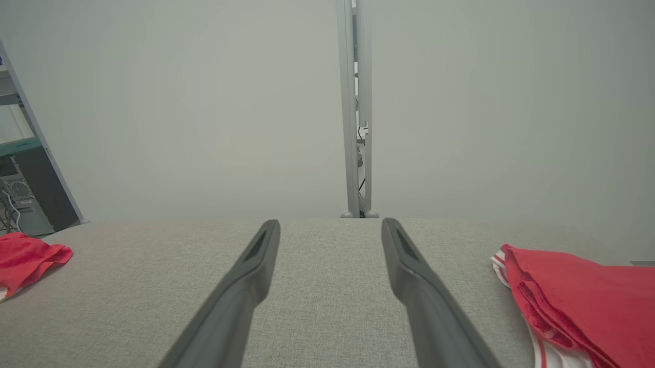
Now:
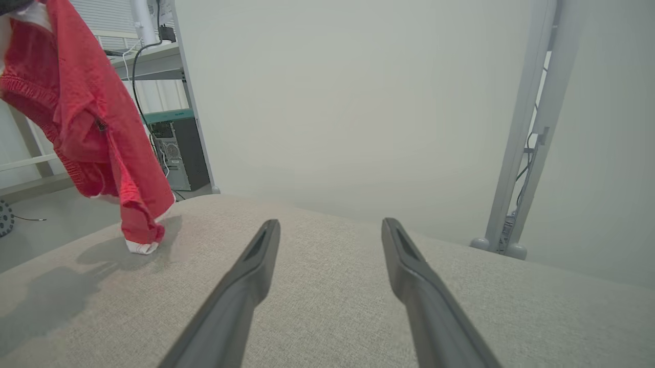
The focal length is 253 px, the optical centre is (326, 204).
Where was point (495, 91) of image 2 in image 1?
[326, 99]
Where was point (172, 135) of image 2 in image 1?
[16, 171]
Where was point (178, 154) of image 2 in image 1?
[28, 192]
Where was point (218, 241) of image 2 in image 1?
[89, 263]
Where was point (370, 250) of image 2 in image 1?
[239, 236]
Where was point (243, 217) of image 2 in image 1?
[116, 238]
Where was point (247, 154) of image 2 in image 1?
[116, 178]
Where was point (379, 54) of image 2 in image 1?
[231, 72]
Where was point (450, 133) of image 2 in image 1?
[303, 134]
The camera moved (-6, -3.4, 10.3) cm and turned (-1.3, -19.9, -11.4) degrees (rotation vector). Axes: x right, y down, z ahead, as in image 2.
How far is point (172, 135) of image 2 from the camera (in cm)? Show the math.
In image 1: (16, 171)
Lens distortion: too large to triangulate
Depth by eye ≈ 142.5 cm
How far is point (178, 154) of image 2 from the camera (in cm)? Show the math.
In image 1: (28, 192)
Lens distortion: too large to triangulate
Depth by eye ≈ 146.4 cm
